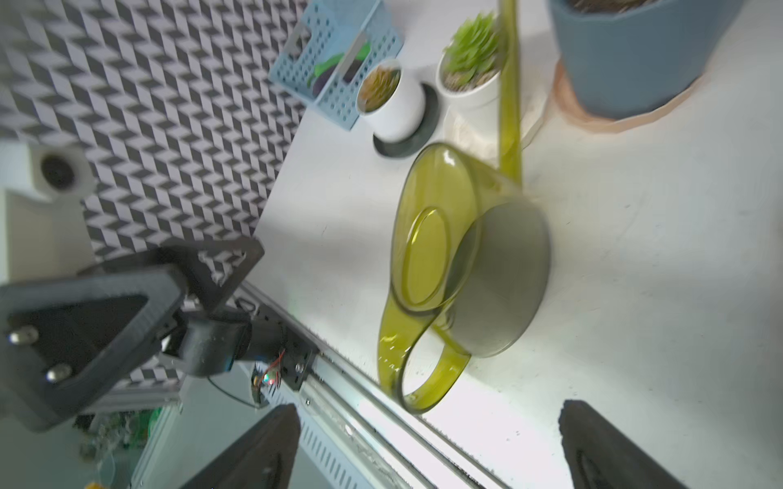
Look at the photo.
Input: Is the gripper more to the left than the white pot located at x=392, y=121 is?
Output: no
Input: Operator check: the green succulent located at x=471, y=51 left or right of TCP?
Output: right
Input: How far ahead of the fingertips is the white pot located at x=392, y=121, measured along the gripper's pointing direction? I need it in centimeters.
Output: 36.6 centimeters
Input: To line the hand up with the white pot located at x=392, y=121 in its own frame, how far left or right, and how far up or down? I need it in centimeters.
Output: left by 2.6 centimeters, up by 7.3 centimeters
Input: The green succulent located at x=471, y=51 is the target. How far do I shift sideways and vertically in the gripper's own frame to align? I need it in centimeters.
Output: right by 5.7 centimeters, up by 13.3 centimeters
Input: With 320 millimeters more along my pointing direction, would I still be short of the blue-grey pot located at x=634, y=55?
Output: no
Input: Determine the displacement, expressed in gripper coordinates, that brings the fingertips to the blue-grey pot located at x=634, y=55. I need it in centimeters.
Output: right by 15.8 centimeters, up by 12.0 centimeters, forward by 17.2 centimeters
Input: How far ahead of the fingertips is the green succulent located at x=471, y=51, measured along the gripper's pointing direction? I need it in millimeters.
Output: 252 millimeters
